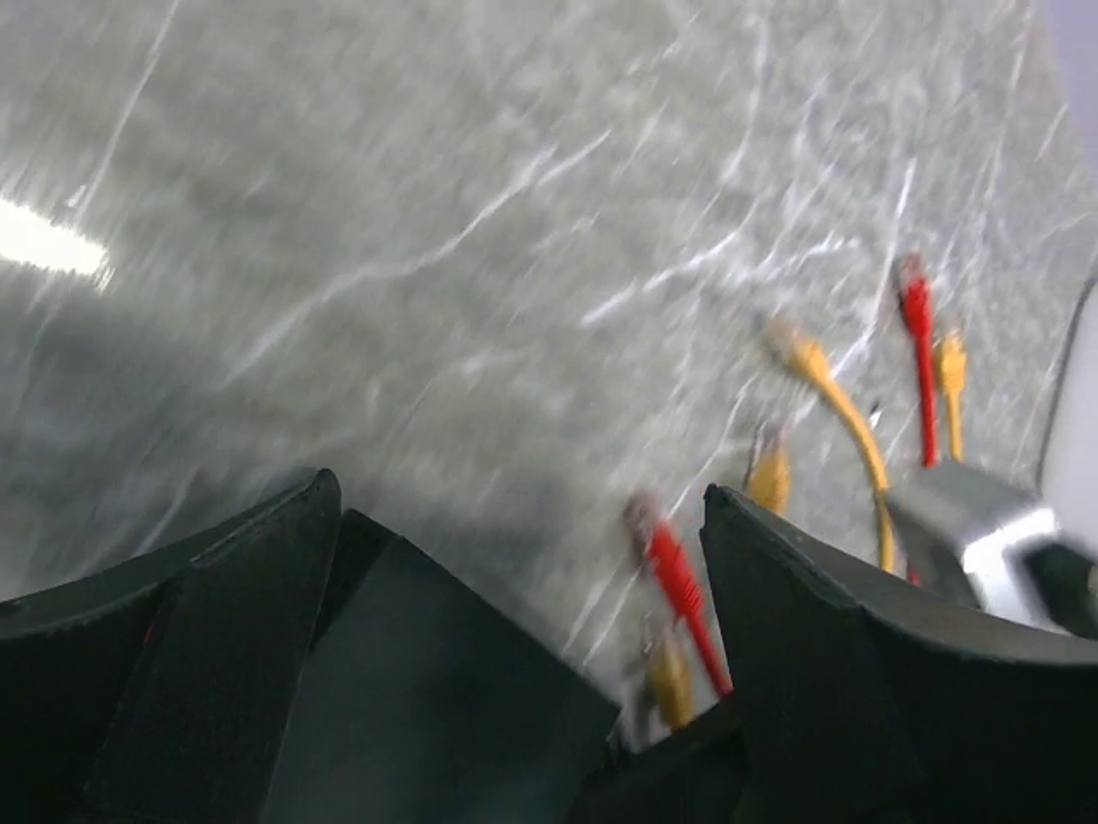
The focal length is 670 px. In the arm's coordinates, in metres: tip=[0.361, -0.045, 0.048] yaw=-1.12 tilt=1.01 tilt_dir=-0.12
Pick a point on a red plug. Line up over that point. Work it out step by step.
Red plug: pixel (664, 557)
Going straight down, the gripper lands at: (436, 473)
Error right in the picture ≈ 0.079 m
Error up in the picture ≈ -0.034 m
Picture right, in the arm's axes = (cos(yaw), sin(yaw)) = (cos(-1.12), sin(-1.12)) = (0.436, -0.900)
Picture up, in the arm's axes = (-sin(yaw), cos(yaw)) = (0.900, 0.436)
Move = error right × picture right + error up × picture up = 0.079 × (0.436, -0.900) + (-0.034) × (0.900, 0.436) = (0.004, -0.086) m
New position = tip + move = (0.361, -0.045) + (0.004, -0.086) = (0.365, -0.131) m
Length of the move = √(0.004² + (-0.086)²) = 0.086 m
Lined up before moving (within 0.02 m)? 0.086 ≥ 0.02, so no
